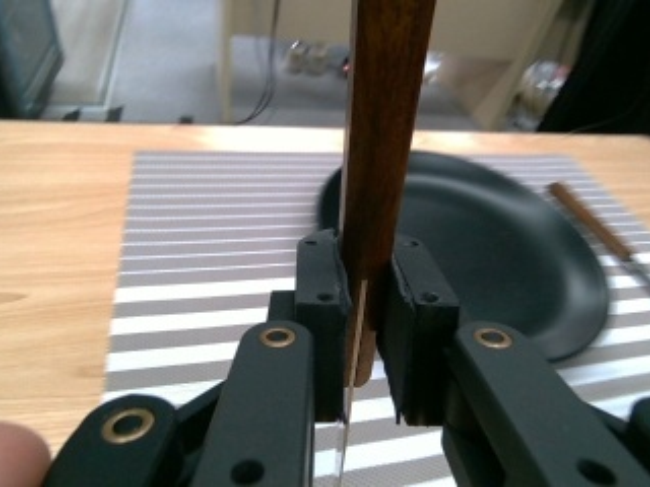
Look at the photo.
Which is more close to camera, the spot at 258,94 or the spot at 395,289?
Answer:
the spot at 395,289
Looking at this photo, is the brown handle near 386,122 or the black pan near 498,254 farther from where the picture was taken?
Answer:
the black pan
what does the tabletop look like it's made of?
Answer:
light wood
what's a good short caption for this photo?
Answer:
gripper at a table setting
Could you work out the distance between the black pan near 498,254 and the brown handle near 386,122? Roughly is fine.
Answer:
0.3 meters
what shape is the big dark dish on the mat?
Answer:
it's round with a raised rim.
How distant is the spot at 395,289 from the spot at 340,98? Roughly is fine.
Answer:
2.1 meters
